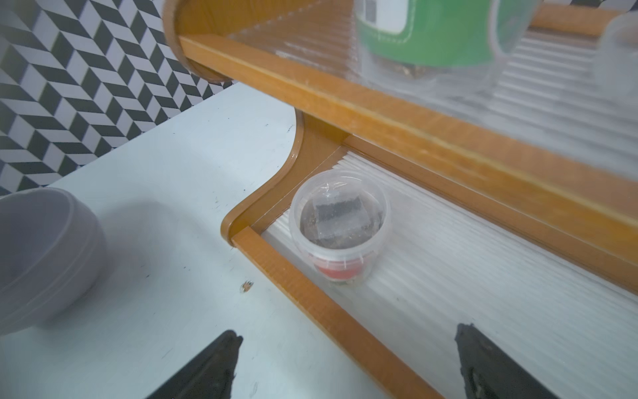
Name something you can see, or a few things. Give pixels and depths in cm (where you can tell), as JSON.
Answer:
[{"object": "shelf", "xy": [345, 103], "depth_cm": 7.3}, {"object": "seed container", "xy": [339, 224]}]

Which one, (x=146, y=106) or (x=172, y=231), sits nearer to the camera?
(x=172, y=231)

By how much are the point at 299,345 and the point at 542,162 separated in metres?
0.180

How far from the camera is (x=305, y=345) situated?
174 mm

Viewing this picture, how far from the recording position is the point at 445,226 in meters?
0.221

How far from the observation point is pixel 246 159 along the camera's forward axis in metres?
0.307

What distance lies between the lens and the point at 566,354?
0.157m

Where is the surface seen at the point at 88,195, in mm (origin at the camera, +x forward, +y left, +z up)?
(288, 316, 15)

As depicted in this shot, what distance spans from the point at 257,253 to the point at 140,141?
0.312 m

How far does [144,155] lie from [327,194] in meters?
0.330

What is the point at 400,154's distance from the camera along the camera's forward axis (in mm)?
68

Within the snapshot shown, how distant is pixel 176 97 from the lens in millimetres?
426

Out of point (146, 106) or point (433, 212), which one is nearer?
point (433, 212)

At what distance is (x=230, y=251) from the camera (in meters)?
0.224

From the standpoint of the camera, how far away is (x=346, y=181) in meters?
0.158

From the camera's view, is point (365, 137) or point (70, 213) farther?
point (70, 213)

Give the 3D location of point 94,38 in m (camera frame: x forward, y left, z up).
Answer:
(0.322, 0.342, 0.228)

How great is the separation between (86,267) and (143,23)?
0.371m
